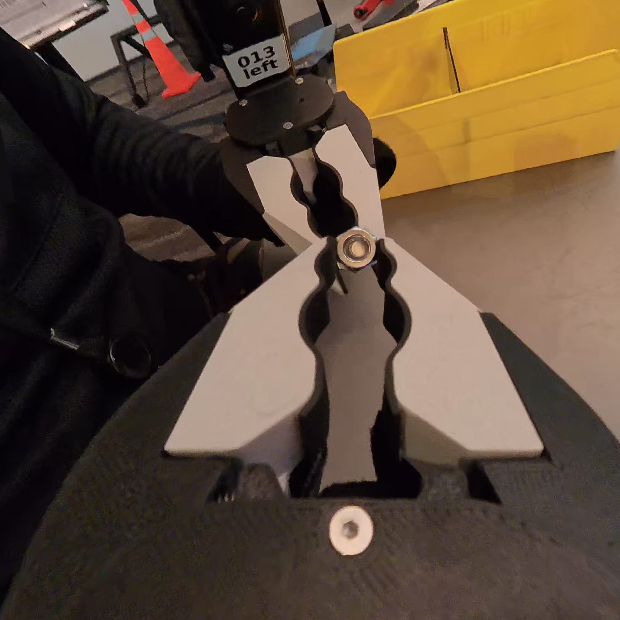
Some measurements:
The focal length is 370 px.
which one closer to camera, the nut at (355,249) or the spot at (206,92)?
the nut at (355,249)
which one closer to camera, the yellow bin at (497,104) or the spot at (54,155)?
the yellow bin at (497,104)
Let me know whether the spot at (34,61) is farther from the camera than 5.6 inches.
yes
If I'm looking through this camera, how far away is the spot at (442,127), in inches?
around 11.7 inches
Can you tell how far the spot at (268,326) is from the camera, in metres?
around 0.093 metres
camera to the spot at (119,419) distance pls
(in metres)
around 0.075 metres
